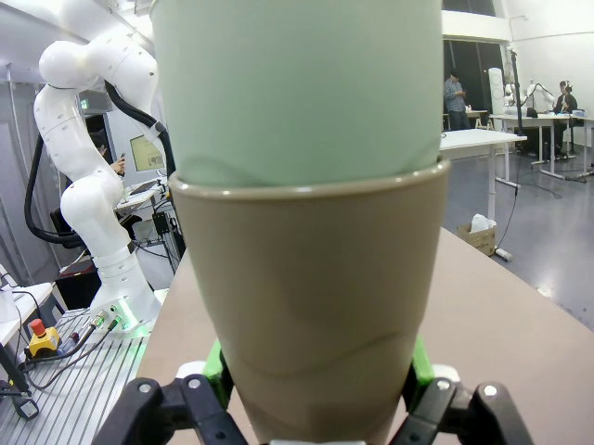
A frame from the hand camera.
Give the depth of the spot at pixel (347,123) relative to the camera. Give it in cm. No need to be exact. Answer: 6 centimeters.
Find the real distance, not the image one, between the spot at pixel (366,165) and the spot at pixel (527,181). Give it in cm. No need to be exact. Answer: It comes to 493 centimeters.
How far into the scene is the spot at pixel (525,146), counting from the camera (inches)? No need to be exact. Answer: 179 inches or so.
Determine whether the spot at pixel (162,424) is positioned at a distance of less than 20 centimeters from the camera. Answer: Yes.
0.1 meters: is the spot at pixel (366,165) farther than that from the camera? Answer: No.
